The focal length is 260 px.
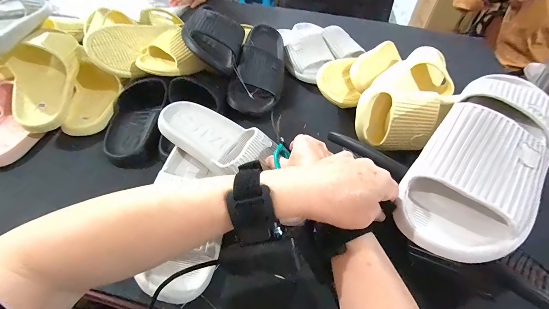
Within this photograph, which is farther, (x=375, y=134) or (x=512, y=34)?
(x=512, y=34)

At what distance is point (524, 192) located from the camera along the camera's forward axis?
9.63 inches

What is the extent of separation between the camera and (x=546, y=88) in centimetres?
63.5

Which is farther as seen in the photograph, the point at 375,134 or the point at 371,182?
the point at 375,134

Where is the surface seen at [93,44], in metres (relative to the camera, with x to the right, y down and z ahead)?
(-0.338, -0.205, 0.491)

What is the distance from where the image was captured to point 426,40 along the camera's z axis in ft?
2.94

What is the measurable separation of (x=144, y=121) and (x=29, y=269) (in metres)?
0.37

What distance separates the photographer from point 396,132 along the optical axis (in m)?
0.43

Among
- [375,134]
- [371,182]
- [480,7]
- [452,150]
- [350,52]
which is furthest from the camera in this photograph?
[480,7]

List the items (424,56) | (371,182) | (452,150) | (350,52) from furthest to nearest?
(350,52) > (424,56) > (452,150) > (371,182)

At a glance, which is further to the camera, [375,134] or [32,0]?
[32,0]

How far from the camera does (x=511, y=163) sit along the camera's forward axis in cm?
25.0

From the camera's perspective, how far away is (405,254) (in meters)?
0.35

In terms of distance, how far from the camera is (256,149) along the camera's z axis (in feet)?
1.26

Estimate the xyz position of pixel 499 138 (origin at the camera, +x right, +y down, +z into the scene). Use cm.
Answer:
(21.7, -1.6, 25.4)

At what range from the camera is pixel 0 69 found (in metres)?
0.47

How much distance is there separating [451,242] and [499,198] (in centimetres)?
6.0

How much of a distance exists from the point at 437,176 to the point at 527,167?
8.2cm

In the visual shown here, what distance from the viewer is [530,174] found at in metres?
0.25

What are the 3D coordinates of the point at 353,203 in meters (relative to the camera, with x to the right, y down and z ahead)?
(0.066, 0.041, 0.221)

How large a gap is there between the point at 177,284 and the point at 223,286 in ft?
0.19

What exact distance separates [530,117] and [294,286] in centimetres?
35.5

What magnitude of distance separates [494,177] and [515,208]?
31 mm
